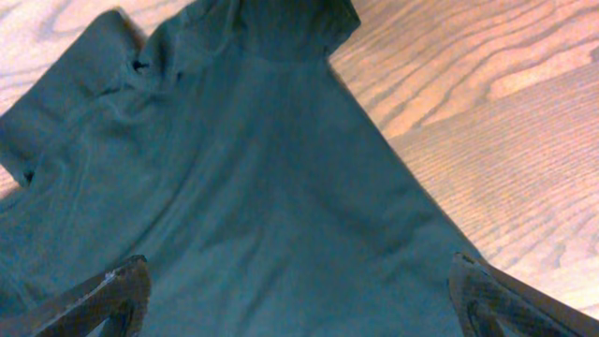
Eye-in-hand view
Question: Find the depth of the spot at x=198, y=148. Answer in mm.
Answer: 325 mm

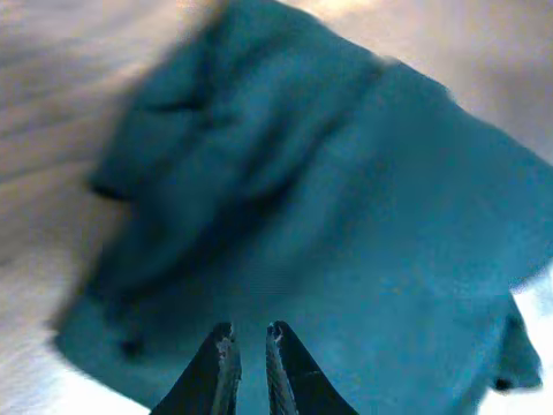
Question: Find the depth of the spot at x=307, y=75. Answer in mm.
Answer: 187 mm

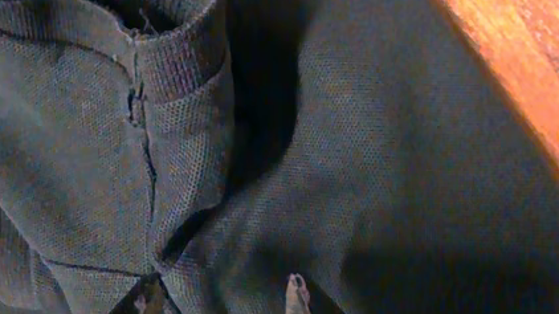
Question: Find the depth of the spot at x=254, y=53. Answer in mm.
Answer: 125 mm

